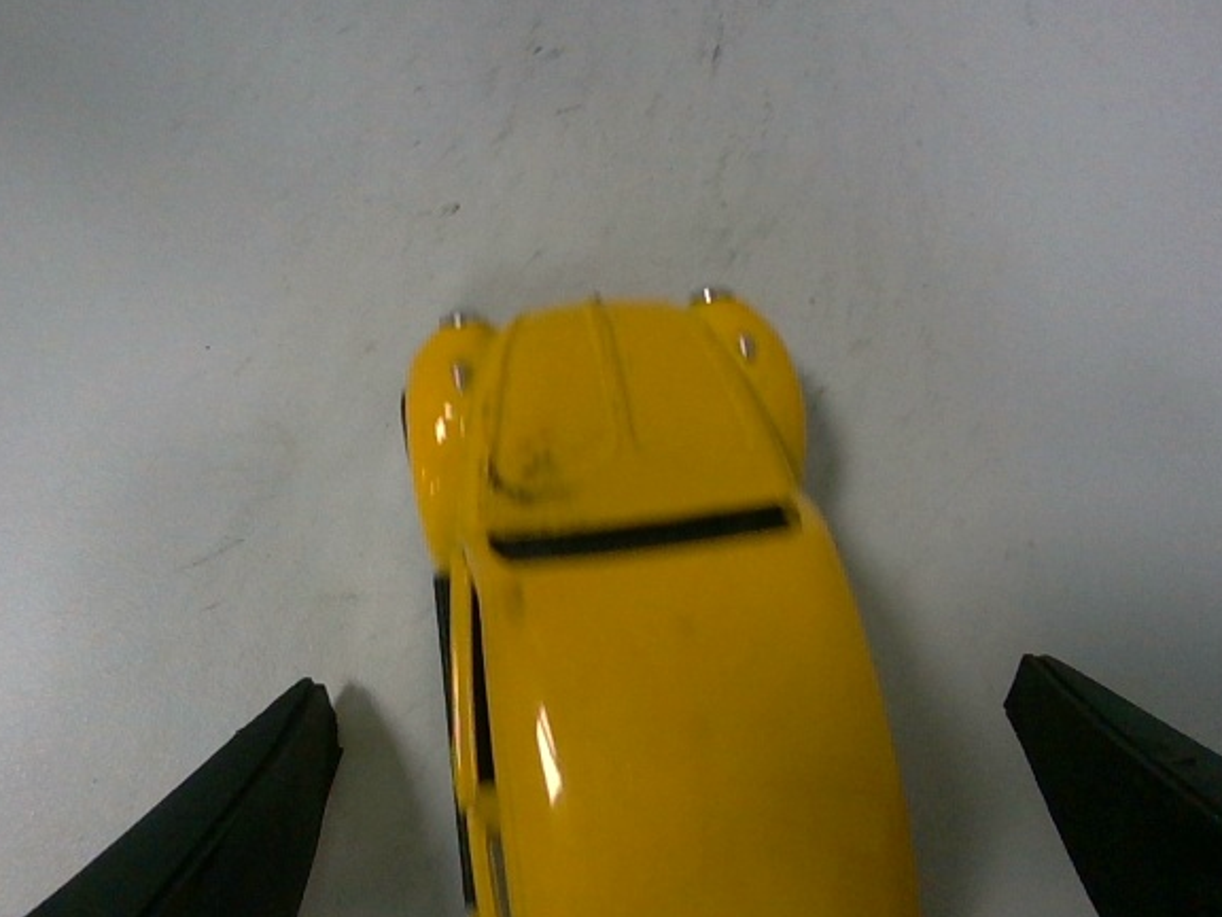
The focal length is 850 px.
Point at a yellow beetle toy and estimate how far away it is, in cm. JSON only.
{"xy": [654, 642], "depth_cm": 8.0}
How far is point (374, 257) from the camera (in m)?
0.122
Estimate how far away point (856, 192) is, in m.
0.134
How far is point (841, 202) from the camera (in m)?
0.133
